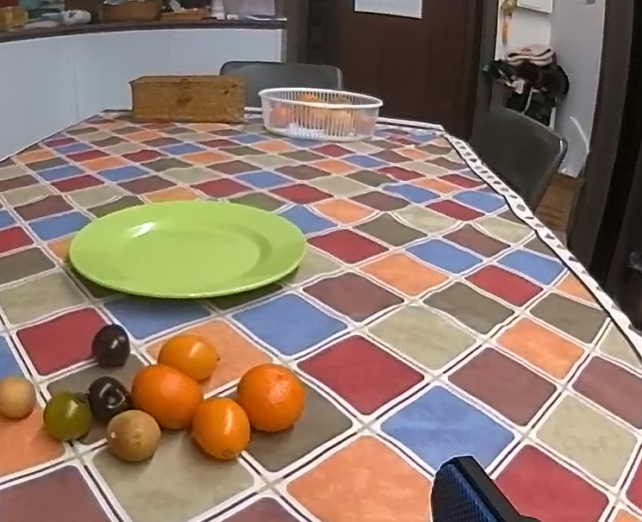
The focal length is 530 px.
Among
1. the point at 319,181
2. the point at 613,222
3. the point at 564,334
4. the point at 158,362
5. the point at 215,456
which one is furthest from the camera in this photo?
the point at 613,222

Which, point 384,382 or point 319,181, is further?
point 319,181

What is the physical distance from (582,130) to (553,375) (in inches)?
76.22

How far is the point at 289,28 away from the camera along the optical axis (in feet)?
7.329

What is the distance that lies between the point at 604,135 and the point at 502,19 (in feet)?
2.600

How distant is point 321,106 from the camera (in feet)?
3.194

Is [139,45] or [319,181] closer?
[319,181]

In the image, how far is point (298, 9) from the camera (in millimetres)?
2295

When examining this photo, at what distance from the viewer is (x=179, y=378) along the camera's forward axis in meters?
0.281

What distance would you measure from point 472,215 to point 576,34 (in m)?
1.823

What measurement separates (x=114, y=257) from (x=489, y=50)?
234.6cm

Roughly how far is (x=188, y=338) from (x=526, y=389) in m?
0.241

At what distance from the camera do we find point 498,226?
67.4 centimetres

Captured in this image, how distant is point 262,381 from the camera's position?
289 millimetres

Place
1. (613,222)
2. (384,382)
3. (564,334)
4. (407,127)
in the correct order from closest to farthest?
1. (384,382)
2. (564,334)
3. (407,127)
4. (613,222)

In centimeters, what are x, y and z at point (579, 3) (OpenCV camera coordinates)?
(115.9, -109.6, 190.4)

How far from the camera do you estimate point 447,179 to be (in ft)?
2.829

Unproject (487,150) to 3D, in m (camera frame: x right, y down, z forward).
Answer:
(0.334, -0.218, 1.004)

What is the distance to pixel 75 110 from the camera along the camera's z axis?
207.8 cm

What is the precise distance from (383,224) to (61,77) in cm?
185.8

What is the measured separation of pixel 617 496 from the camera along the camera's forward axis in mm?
267

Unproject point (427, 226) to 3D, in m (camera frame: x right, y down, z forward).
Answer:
(0.131, -0.043, 0.638)

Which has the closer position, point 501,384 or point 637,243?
point 501,384
